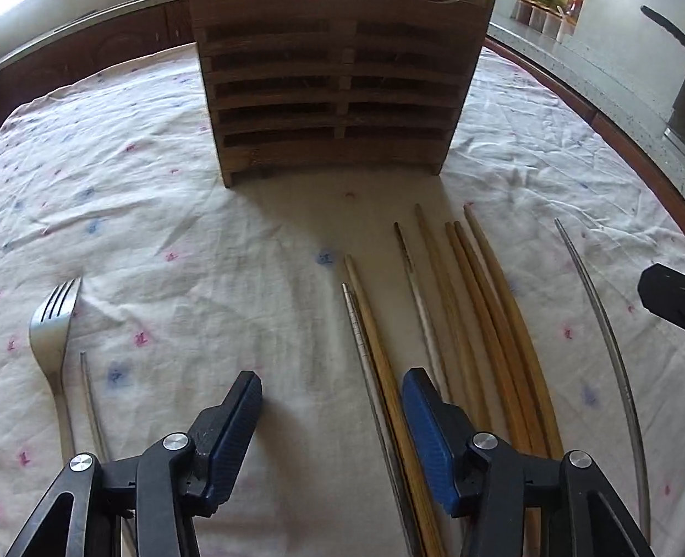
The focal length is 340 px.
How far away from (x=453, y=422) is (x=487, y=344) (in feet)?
0.23

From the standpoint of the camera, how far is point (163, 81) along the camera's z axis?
28.1 centimetres

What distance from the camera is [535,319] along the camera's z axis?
0.15m

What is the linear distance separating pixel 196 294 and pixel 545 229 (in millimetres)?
209

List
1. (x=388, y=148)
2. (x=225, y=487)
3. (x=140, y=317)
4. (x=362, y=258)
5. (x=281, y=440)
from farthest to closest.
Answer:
(x=388, y=148)
(x=362, y=258)
(x=140, y=317)
(x=281, y=440)
(x=225, y=487)

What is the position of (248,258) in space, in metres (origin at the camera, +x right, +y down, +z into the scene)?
(-0.044, -0.010, 0.155)

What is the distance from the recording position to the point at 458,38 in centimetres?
13.5

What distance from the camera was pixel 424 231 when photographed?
6.93 inches

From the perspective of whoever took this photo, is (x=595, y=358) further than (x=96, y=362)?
Yes

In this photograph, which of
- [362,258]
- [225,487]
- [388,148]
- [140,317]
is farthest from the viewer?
[388,148]

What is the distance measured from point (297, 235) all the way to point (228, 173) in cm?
6.0

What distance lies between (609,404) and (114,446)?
230 mm

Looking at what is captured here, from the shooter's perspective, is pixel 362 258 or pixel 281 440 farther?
pixel 362 258

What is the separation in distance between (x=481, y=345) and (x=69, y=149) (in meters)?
0.34

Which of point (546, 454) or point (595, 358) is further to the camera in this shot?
point (595, 358)

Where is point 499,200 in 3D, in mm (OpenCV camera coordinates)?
(103, -52, 203)

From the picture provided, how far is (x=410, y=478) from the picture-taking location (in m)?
0.11

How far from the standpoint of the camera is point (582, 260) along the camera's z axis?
0.18 meters

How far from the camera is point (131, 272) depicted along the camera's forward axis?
0.14m

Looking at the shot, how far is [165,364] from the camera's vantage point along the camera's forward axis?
12.1cm

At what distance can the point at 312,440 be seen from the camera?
11.2cm

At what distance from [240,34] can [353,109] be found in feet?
0.24

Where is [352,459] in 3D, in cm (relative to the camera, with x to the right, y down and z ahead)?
(0.4, 6.4, 10.9)
